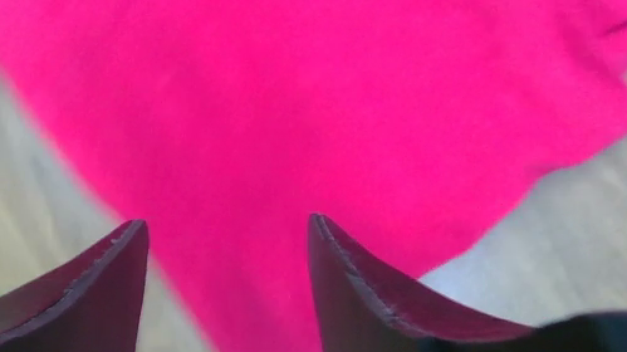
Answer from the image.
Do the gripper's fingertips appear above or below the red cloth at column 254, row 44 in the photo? below
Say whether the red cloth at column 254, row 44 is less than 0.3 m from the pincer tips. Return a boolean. true
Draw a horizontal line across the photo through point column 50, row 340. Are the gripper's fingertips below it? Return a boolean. false
